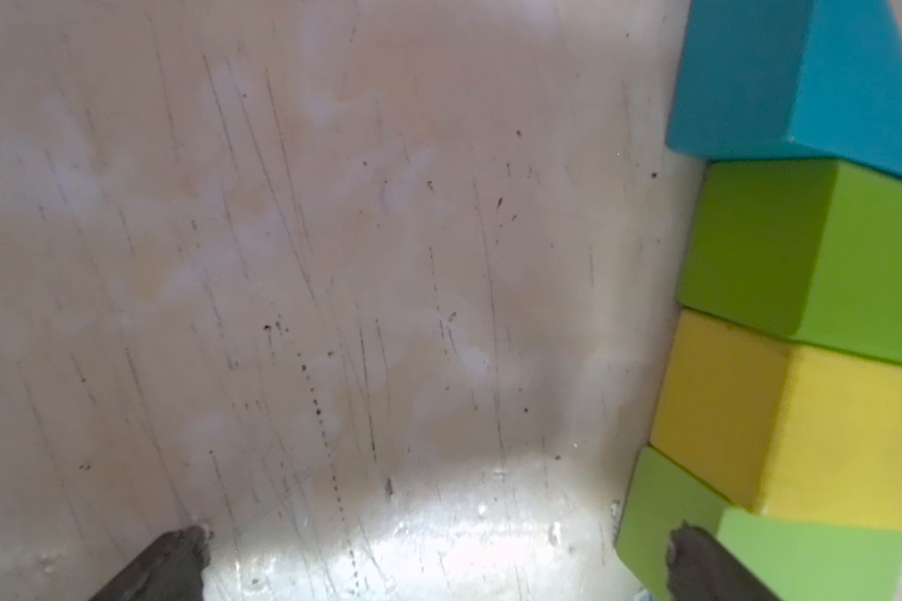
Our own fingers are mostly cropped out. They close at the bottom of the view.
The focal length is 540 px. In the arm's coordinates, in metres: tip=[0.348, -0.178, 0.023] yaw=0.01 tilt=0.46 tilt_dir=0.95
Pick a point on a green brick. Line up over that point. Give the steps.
Green brick: at (836, 257)
Where the gripper would land: (408, 524)
Gap right in the image ≈ 0.068 m
Gap up in the image ≈ 0.050 m
Image right, in the arm's axes = (cos(yaw), sin(yaw)) = (cos(0.01), sin(0.01)) = (1.000, 0.010)
Image up, in the arm's axes = (-sin(yaw), cos(yaw)) = (-0.010, 1.000)
Move = gap right · image right + gap up · image up = 0.068 · (1.000, 0.010) + 0.050 · (-0.010, 1.000) = (0.068, 0.051) m
Goal = tip + move = (0.348, -0.178) + (0.068, 0.051) = (0.416, -0.127) m
Distance to move = √(0.068² + 0.051²) = 0.085 m
Already lined up (within 0.02 m)? 0.085 ≥ 0.02, so no
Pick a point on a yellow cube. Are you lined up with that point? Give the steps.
Yellow cube: at (836, 439)
Where the gripper would land: (408, 524)
Gap right in the image ≈ 0.071 m
Gap up in the image ≈ 0.019 m
Image right, in the arm's axes = (cos(yaw), sin(yaw)) = (cos(0.01), sin(0.01)) = (1.000, 0.010)
Image up, in the arm's axes = (-sin(yaw), cos(yaw)) = (-0.010, 1.000)
Move = gap right · image right + gap up · image up = 0.071 · (1.000, 0.010) + 0.019 · (-0.010, 1.000) = (0.071, 0.020) m
Goal = tip + move = (0.348, -0.178) + (0.071, 0.020) = (0.419, -0.158) m
Distance to move = √(0.071² + 0.020²) = 0.074 m
Lined up (within 0.02 m)? 0.074 ≥ 0.02, so no
